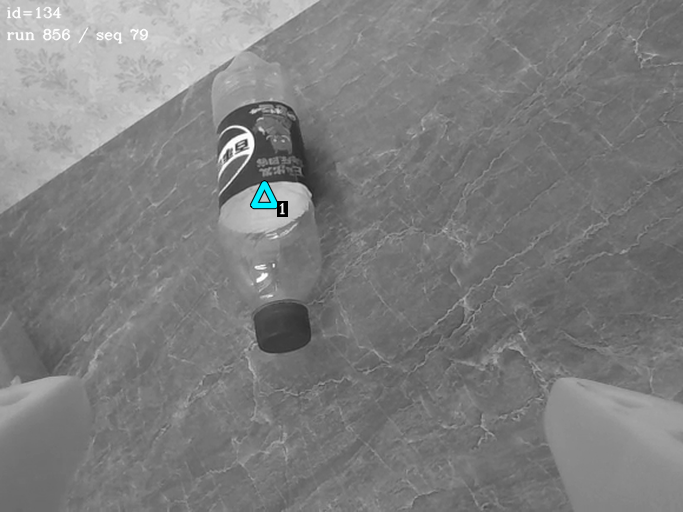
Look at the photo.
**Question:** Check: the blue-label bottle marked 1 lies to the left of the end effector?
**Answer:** yes

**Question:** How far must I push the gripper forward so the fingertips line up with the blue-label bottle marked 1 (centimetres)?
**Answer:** 18.6

